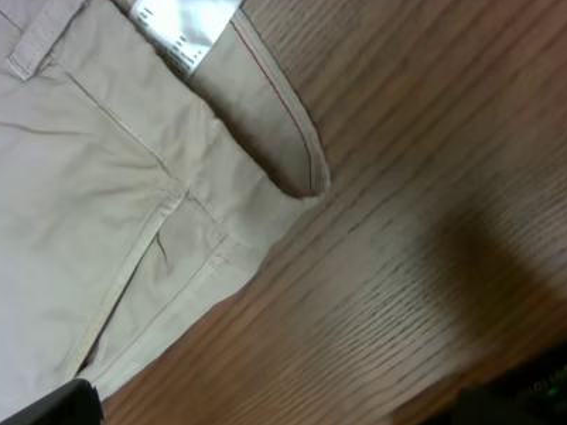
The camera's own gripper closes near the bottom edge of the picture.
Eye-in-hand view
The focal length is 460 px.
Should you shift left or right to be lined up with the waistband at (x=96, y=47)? left
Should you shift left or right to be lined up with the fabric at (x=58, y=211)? left
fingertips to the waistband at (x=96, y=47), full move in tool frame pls 8.6 centimetres left / 6.4 centimetres up / 16.1 centimetres forward
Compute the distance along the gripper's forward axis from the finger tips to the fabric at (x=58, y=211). 16.2 centimetres
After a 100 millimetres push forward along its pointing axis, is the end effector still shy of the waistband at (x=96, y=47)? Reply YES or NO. YES
